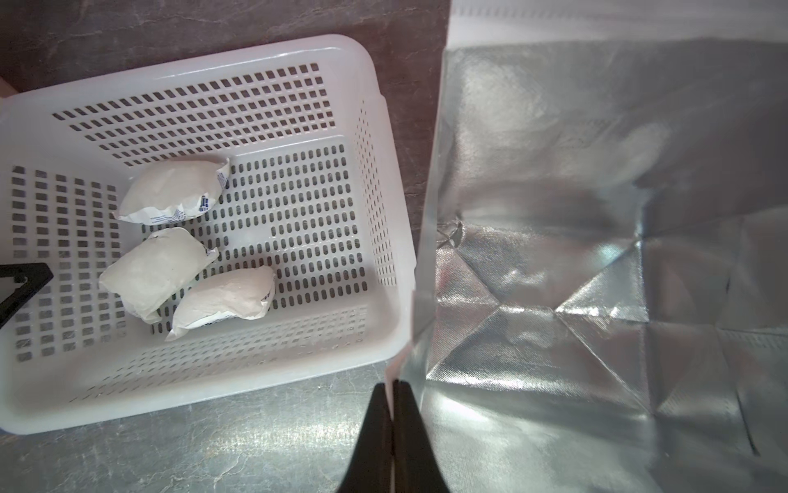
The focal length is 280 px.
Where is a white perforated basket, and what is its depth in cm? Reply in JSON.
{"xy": [283, 107], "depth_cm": 29.4}
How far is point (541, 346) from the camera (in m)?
0.309
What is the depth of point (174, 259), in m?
0.286
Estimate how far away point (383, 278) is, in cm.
29.0
